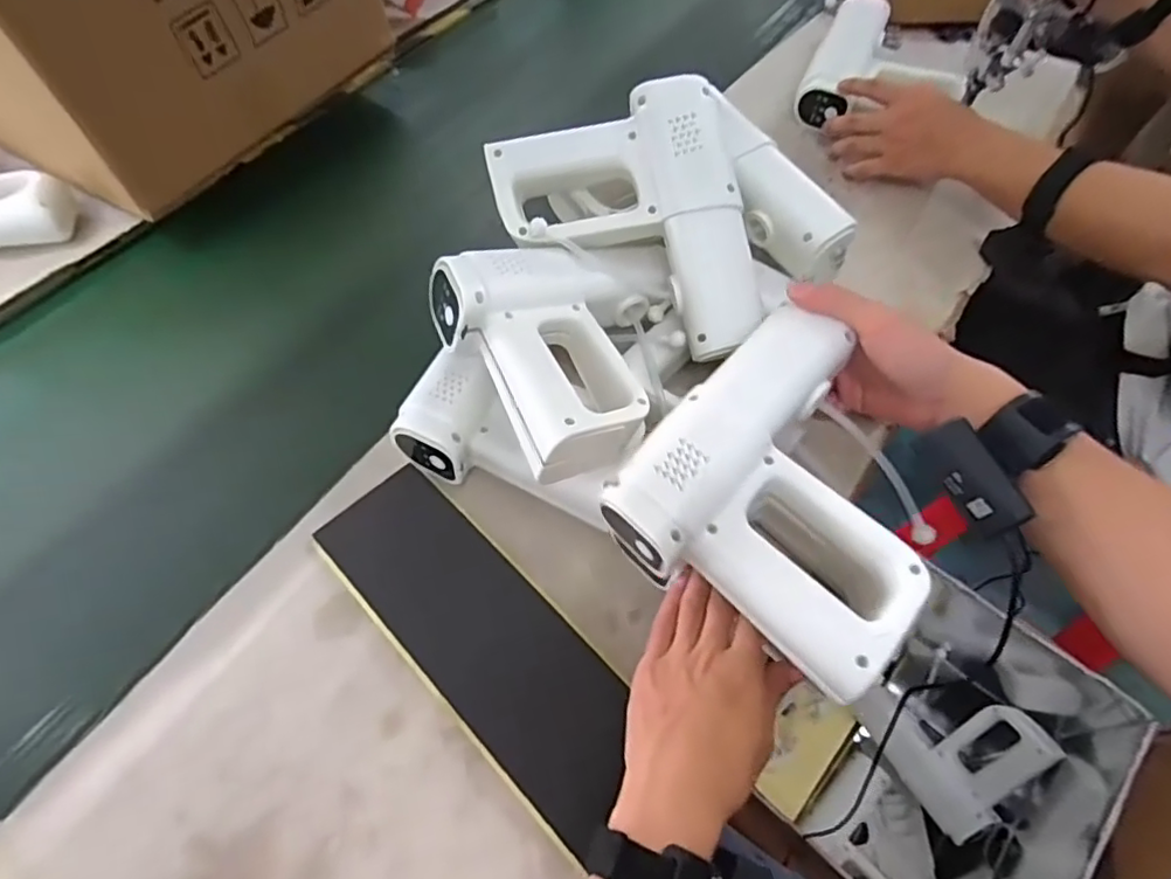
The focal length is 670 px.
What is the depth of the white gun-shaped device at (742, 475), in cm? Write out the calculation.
Endpoints: (659, 421), (894, 658)
Actual size ≈ 20.5 cm
Size in the image = sqrt((894 - 659)^2 + (658 - 421)^2) = 334 px
Depth = focal length * actual size / size in the image = 670 * 20.5 / 334 = 41.1 cm
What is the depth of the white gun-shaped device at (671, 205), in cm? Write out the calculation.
Endpoints: (484, 146), (766, 144)
Actual size ≈ 22.5 cm
Size in the image = sqrt((766 - 484)^2 + (146 - 144)^2) = 282 px
Depth = focal length * actual size / size in the image = 670 * 22.5 / 282 = 53.5 cm
